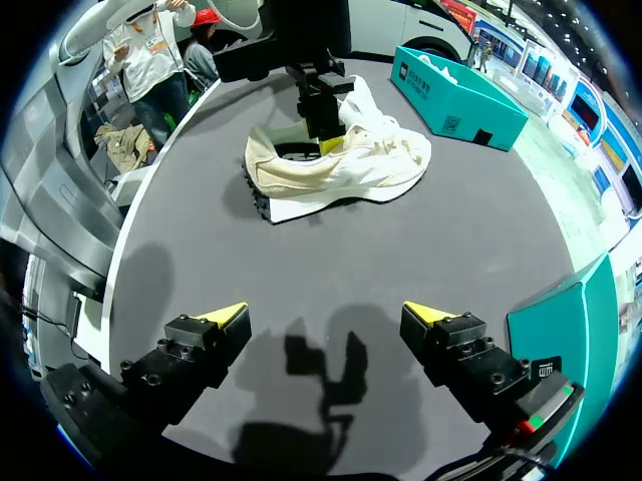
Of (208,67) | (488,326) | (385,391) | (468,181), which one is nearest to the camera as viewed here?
(385,391)

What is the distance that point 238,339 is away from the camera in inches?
3.43

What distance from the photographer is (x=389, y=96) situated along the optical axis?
19.68 inches

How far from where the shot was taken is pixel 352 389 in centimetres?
17.8

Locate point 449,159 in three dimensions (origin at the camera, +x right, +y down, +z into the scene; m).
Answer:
(0.254, -0.145, 0.365)

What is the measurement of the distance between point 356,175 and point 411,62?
47.7 centimetres

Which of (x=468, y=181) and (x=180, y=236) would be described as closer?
(x=180, y=236)

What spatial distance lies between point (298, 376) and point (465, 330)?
187 millimetres

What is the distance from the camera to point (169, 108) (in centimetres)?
77.1

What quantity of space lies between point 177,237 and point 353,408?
1.060 feet

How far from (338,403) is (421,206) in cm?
28.6

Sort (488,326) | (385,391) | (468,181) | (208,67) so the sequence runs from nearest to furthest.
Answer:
(385,391) < (488,326) < (468,181) < (208,67)

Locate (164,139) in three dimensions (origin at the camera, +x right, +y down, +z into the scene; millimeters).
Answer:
(-879, -496, 832)

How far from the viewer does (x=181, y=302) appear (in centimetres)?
21.7

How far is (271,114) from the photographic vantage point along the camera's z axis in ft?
1.388

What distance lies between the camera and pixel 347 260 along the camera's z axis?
0.834 ft

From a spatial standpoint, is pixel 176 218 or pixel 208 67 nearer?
pixel 176 218

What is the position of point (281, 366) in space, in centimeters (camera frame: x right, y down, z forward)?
(-4.7, 14.4, 18.9)

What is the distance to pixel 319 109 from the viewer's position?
0.188m

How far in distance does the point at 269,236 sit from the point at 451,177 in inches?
13.06

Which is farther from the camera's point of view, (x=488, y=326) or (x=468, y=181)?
(x=468, y=181)

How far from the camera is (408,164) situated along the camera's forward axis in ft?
0.901

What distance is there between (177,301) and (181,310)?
0.047 feet
